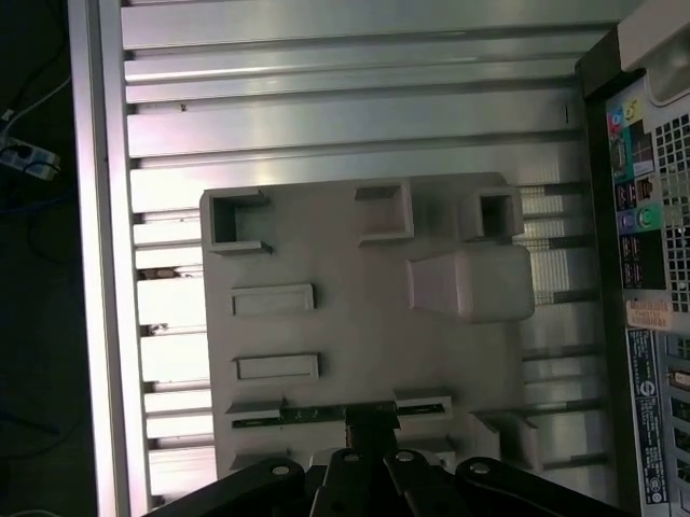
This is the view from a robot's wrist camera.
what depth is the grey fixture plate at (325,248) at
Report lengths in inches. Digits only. 11.7
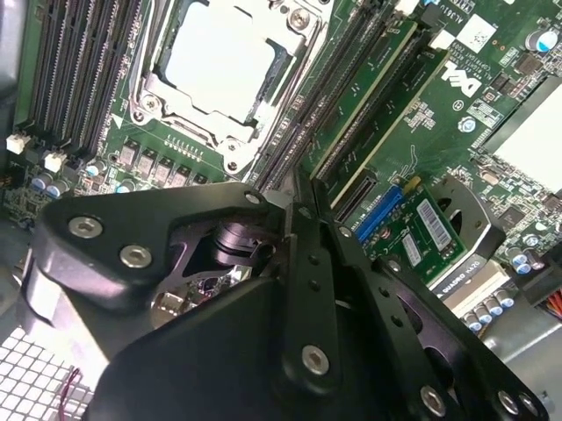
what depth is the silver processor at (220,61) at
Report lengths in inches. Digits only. 6.3
